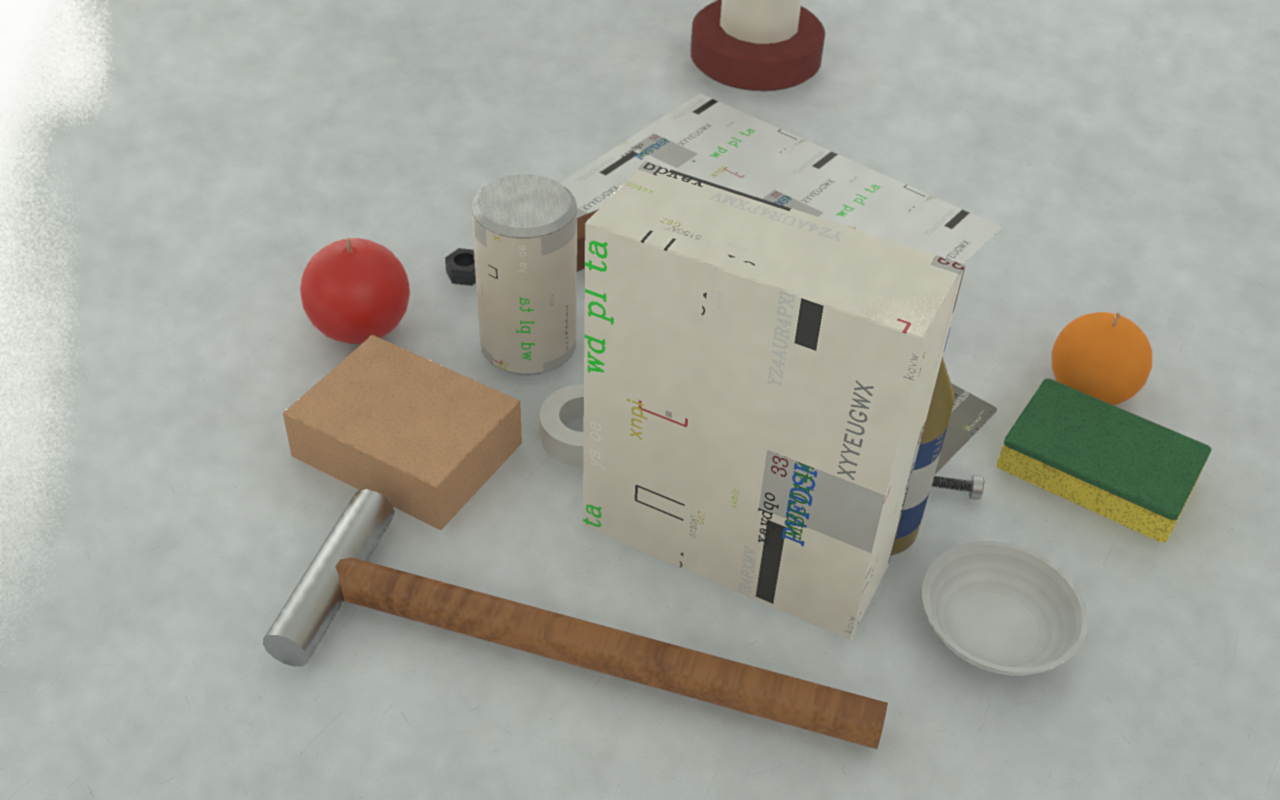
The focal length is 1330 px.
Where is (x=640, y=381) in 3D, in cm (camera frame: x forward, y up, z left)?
(69.7, 1.0, 0.0)

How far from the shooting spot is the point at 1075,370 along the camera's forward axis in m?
0.865

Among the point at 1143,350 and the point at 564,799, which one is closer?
the point at 564,799

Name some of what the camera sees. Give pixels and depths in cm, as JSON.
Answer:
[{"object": "sponge", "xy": [1104, 459], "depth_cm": 82.0}, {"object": "bolt", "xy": [962, 485], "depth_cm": 82.4}]

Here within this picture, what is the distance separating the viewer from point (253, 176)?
41.47 inches

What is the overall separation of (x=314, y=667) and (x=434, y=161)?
491 millimetres

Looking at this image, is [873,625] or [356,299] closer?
[873,625]

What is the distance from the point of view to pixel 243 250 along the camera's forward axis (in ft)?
3.229

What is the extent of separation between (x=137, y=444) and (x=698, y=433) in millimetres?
374

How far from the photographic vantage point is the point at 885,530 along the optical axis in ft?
2.342

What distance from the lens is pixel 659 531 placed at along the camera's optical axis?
30.24 inches

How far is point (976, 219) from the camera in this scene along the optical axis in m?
1.045

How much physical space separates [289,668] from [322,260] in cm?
28.5

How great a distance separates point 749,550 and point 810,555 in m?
0.038

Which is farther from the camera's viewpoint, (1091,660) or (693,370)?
(1091,660)

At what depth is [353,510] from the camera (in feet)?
2.525

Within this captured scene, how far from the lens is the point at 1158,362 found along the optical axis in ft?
3.049

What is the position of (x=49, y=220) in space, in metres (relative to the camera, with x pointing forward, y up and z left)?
(1.002, 0.135, 0.445)
